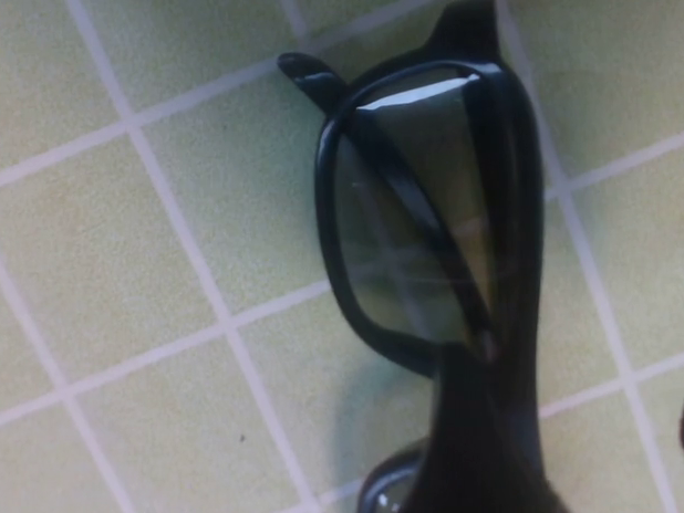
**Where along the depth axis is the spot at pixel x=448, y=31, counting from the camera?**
~5.4 inches

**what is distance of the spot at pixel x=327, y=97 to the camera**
~5.5 inches

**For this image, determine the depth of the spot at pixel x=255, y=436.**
~6.1 inches

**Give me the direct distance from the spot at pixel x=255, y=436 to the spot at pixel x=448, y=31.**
~3.9 inches

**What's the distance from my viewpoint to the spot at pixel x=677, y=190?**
~5.9 inches

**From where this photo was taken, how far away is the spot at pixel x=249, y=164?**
~5.6 inches

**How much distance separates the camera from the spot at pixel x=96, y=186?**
~5.6 inches

